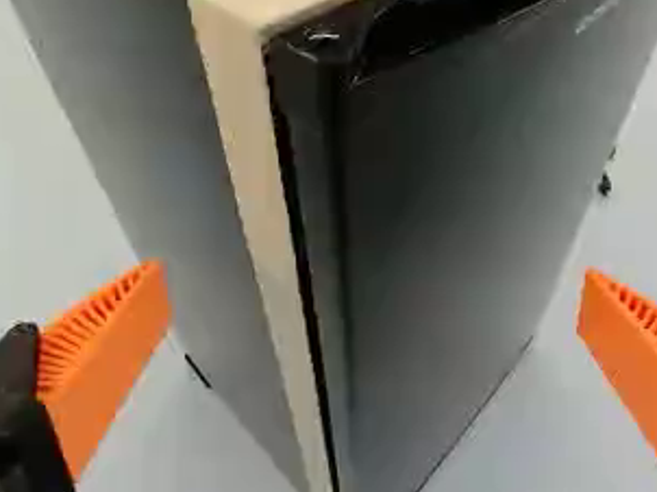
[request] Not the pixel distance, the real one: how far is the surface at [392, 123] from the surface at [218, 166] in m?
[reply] 0.122 meters
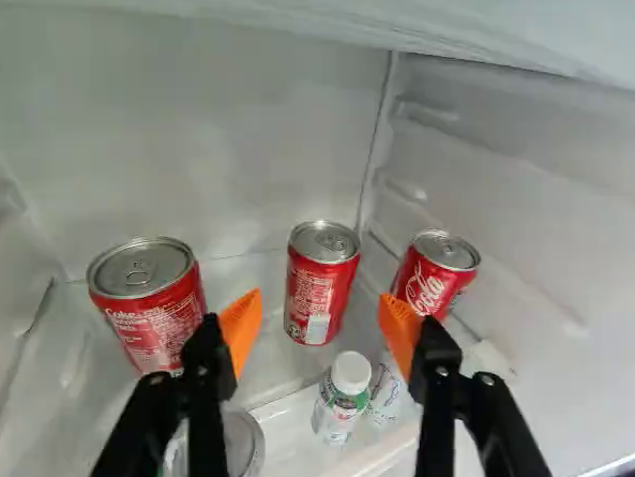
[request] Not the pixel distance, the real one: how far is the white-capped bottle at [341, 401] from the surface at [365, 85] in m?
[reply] 0.345 meters
